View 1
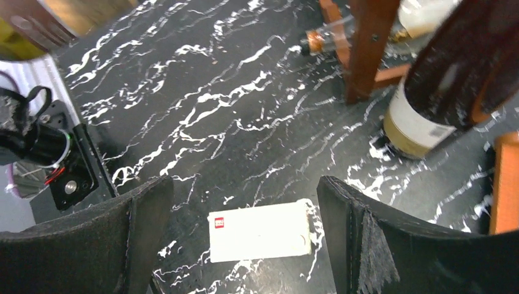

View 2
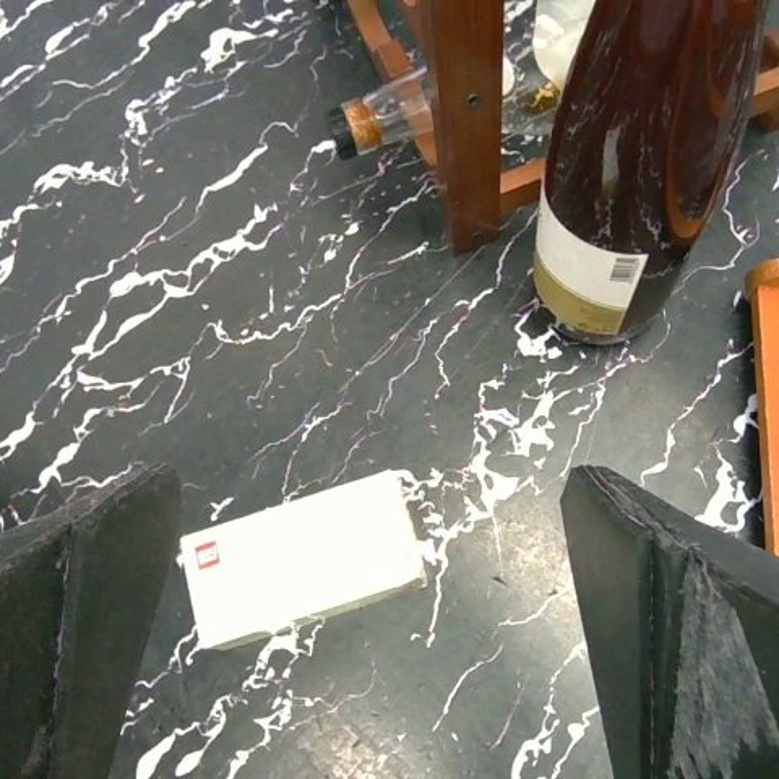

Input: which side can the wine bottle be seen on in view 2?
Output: right
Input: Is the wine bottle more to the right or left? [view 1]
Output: right
